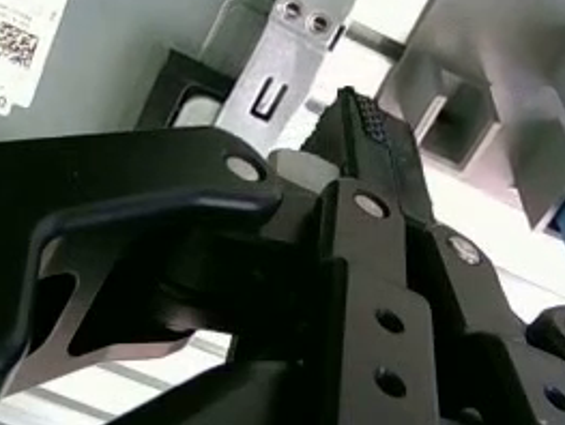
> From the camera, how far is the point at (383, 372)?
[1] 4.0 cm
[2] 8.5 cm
2
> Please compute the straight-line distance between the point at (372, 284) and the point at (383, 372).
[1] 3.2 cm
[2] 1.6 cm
2
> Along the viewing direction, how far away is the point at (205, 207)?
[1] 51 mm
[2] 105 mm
2
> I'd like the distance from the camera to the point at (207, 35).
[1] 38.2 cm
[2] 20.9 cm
2
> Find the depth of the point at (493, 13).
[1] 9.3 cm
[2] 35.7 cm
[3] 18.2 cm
2
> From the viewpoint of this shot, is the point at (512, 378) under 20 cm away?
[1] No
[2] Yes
2
